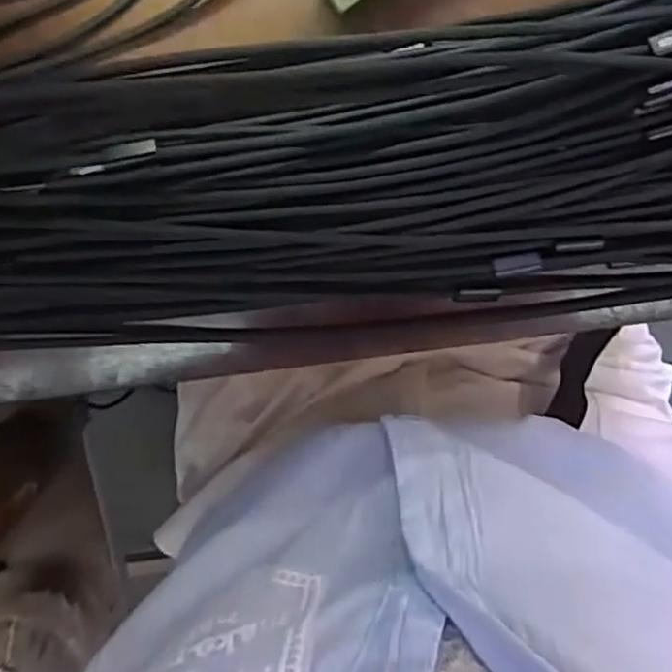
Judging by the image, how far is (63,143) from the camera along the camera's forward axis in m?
0.235

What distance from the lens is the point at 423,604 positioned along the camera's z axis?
0.265 m

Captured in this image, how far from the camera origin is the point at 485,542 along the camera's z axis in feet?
0.958

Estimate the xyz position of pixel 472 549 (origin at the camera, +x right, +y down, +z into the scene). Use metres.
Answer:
(0.055, 0.077, 0.290)

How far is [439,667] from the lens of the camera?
9.70 inches

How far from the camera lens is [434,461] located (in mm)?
318

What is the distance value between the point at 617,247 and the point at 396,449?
0.446ft

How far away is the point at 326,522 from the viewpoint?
0.328 metres

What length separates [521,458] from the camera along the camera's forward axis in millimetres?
358

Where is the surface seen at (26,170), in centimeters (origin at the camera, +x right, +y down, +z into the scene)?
(-11.3, -6.3, 23.7)

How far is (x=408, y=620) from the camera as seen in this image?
0.840 feet

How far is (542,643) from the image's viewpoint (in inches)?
9.69

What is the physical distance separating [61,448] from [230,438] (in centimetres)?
40.9

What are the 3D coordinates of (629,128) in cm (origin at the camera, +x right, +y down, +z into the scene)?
(11.0, -7.9, 23.1)
